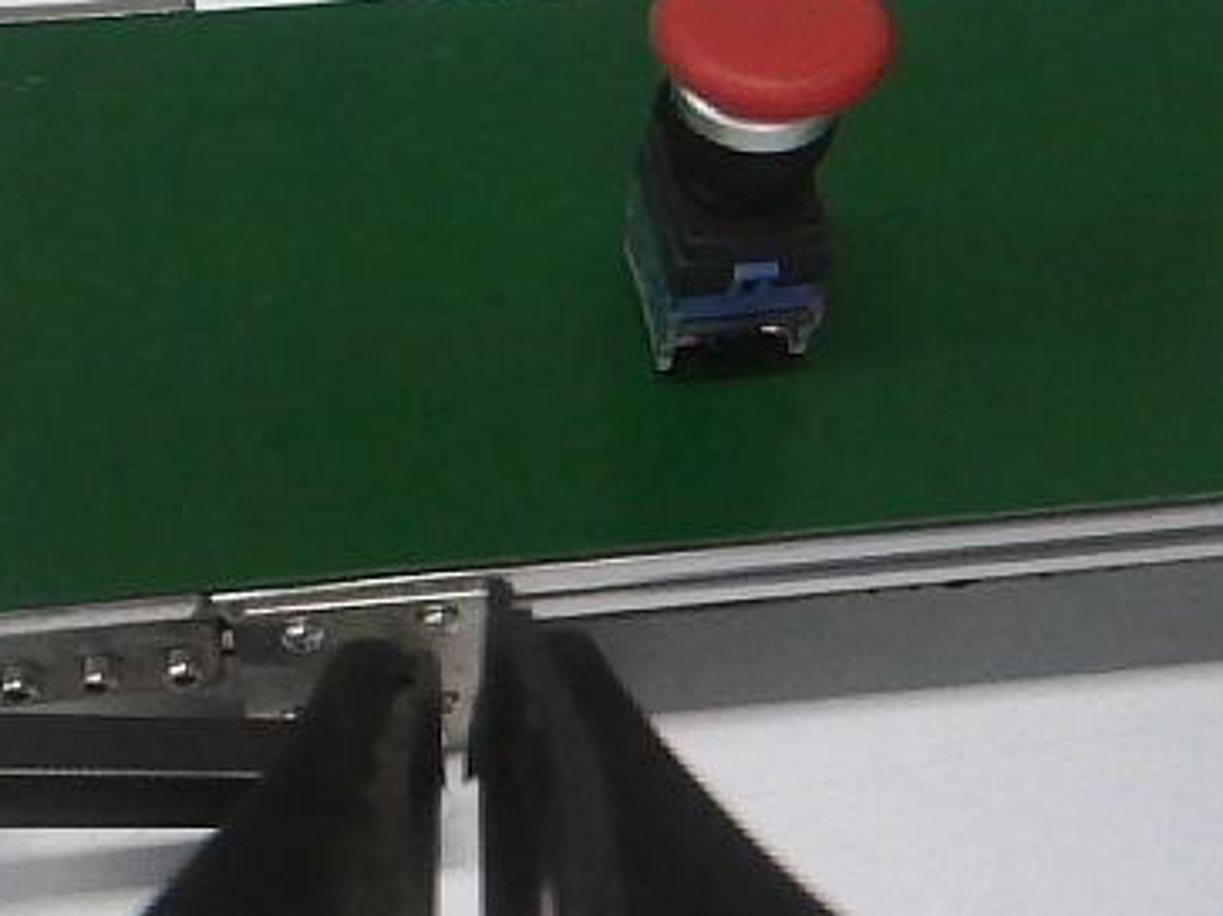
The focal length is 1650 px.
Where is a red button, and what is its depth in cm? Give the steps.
Position in the image: (776, 35)
Endpoints: (651, 33), (891, 33)
Size in the image = 891 - 651 = 240 px
True size ≈ 3.8 cm
Distance = focal length * true size / size in the image = 1650 * 3.8 / 240 = 26.1 cm
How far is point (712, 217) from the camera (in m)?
0.290
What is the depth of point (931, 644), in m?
0.337
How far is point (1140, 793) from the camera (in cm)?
34.0
